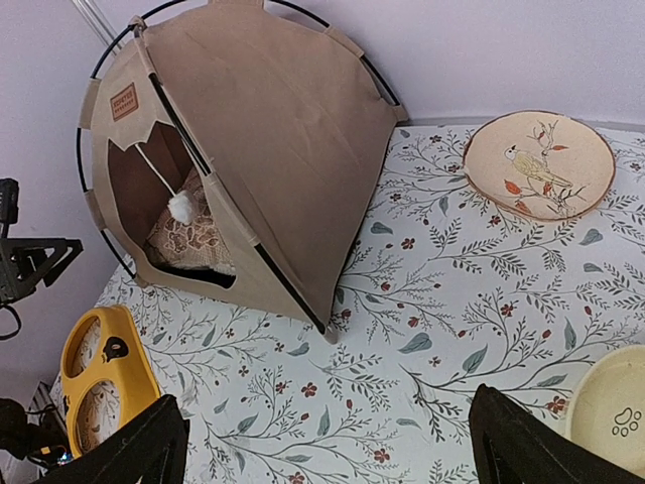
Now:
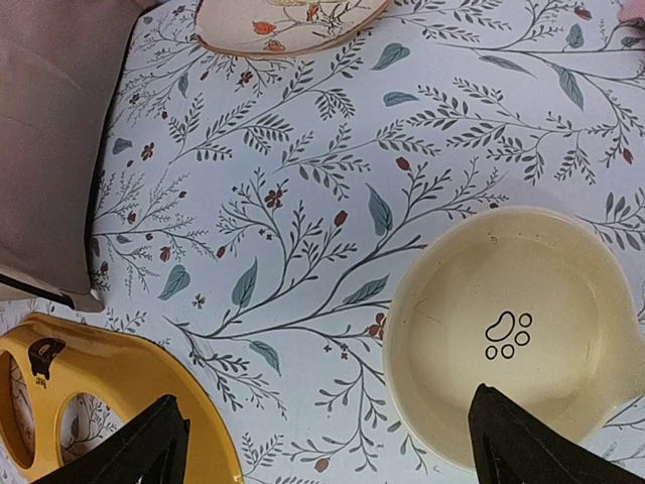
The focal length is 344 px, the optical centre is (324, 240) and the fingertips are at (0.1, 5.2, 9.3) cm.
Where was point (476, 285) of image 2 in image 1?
[615, 389]
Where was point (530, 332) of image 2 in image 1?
[639, 423]
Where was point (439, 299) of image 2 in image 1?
[593, 393]
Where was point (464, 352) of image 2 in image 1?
[600, 427]
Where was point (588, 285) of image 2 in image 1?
out of view
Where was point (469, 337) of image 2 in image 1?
[605, 418]
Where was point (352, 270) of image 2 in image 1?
[546, 366]
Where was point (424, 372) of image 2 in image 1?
[577, 434]
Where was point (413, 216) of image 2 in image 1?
[588, 343]
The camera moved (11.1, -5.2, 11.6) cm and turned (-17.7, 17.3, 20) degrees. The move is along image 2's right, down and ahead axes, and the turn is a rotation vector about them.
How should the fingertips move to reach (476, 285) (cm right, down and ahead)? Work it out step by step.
Match in image 1: (615, 389)
Lens distortion: too large to triangulate
Depth by eye ≈ 16.5 cm
Right of the camera ≈ 7.9 cm
Down from the camera ≈ 2.4 cm
Offset = (right, down, depth) − fingertips = (7.9, 2.4, 16.5) − (0.1, 5.2, 9.3) = (7.8, -2.8, 7.2) cm
Between the fingers? no
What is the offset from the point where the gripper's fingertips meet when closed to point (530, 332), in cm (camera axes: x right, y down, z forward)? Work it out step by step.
Match in image 1: (639, 423)
Lens distortion: too large to triangulate
Depth by eye ≈ 15.2 cm
Right of the camera ≈ 10.7 cm
Down from the camera ≈ 4.8 cm
Offset = (right, down, depth) − fingertips = (10.7, 4.8, 15.2) − (0.1, 5.2, 9.3) = (10.6, -0.4, 5.9) cm
Between the fingers? no
